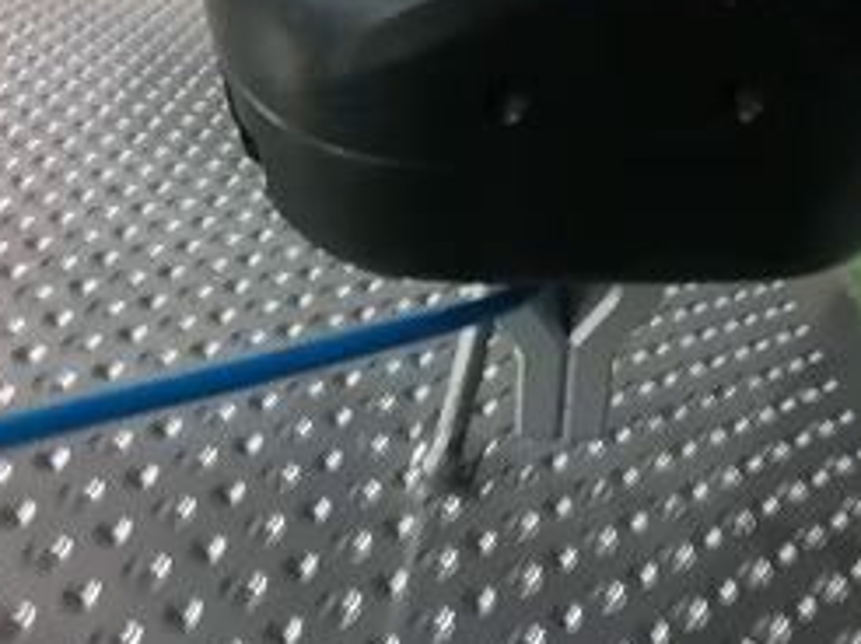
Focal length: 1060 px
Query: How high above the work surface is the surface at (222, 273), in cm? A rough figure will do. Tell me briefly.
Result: It's 0 centimeters up.
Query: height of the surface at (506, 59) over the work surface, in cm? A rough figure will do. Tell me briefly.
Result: Its height is 14 centimeters.
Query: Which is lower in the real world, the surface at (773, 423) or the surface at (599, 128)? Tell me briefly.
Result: It's the surface at (773, 423).
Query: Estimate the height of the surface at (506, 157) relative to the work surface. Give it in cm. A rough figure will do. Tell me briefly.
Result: Its height is 13 centimeters.
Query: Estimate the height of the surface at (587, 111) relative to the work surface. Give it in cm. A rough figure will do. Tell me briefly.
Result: Its height is 14 centimeters.
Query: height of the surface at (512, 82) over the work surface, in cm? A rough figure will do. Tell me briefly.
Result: It's 14 centimeters up.
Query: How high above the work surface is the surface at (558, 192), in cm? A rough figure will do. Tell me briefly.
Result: It's 13 centimeters up.
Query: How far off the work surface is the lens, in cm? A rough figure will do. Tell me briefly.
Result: It's 16 centimeters up.
